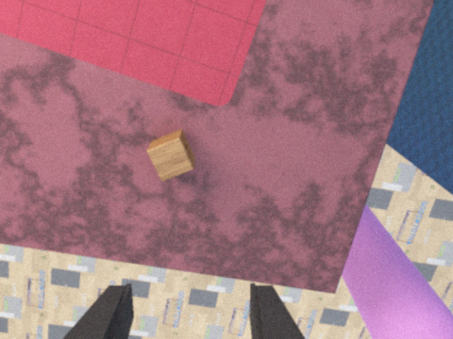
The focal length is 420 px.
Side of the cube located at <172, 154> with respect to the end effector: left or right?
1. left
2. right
1.

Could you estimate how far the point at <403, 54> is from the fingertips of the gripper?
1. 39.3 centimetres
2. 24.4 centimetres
2.

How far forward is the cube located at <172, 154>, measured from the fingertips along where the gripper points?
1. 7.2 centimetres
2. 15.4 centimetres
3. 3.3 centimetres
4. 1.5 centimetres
2.

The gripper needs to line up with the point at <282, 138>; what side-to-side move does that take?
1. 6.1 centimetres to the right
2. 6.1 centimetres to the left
1.

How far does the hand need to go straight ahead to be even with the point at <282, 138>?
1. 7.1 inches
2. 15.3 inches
1.

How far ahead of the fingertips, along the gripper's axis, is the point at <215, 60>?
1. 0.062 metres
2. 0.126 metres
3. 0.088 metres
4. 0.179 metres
4.

